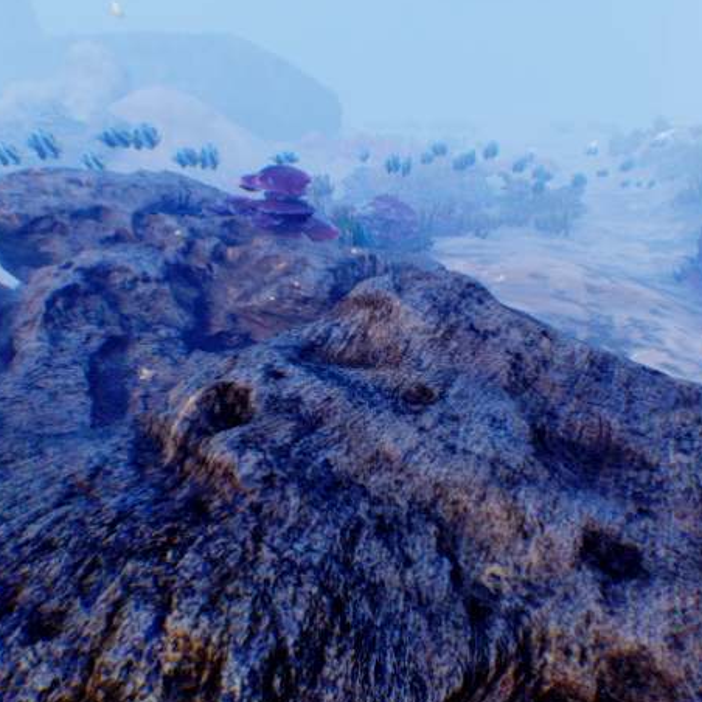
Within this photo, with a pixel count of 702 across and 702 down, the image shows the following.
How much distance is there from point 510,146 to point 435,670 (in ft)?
121

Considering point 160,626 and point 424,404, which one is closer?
point 160,626

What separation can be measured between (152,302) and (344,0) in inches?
3159

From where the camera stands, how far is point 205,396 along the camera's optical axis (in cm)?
210

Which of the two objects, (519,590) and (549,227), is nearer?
(519,590)

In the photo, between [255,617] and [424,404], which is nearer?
[255,617]

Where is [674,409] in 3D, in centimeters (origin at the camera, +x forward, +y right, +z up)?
(243, 165, -30)

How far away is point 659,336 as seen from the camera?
6.64 m

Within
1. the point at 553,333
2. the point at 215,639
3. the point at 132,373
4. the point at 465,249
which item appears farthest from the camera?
the point at 465,249

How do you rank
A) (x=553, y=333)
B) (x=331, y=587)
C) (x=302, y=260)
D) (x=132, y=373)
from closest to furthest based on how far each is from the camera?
(x=331, y=587) < (x=553, y=333) < (x=132, y=373) < (x=302, y=260)

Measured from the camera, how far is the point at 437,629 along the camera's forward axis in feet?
4.74

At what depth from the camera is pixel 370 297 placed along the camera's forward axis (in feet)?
8.74

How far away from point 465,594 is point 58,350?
3.79m

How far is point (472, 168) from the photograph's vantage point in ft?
67.8

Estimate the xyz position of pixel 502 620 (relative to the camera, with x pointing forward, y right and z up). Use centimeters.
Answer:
(158, 50, -88)

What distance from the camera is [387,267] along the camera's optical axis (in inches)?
227

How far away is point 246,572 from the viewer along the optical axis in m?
1.38

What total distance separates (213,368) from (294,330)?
18.4 inches

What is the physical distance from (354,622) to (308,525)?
33 cm

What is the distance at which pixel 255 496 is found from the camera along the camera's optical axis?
1656 mm

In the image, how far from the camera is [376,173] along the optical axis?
67.8 ft

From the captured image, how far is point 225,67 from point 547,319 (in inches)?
1193

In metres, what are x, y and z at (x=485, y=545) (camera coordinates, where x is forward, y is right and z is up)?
(1.76, 0.49, -0.71)
